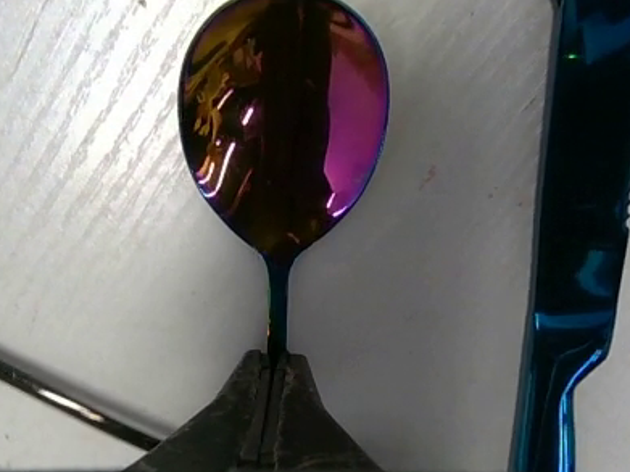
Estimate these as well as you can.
the white table near (87,47) vs the spot at (247,429) closest: the spot at (247,429)
the thin black stick near (7,374) vs the spot at (588,28) closest: the spot at (588,28)
the spot at (447,372) vs the spot at (297,198) closest: the spot at (297,198)
